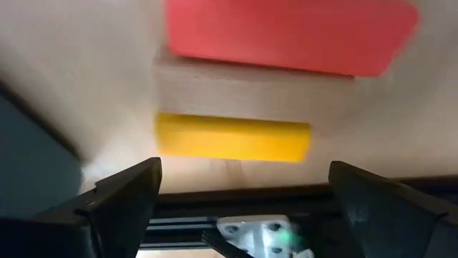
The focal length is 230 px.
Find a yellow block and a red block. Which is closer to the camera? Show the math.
Yellow block: at (193, 135), depth ≈ 11.3 cm
Red block: at (340, 36), depth ≈ 7.5 cm
Depths: 7.5 < 11.3
Answer: red block
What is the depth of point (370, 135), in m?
0.128
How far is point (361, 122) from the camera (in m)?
0.122
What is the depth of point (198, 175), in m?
0.165
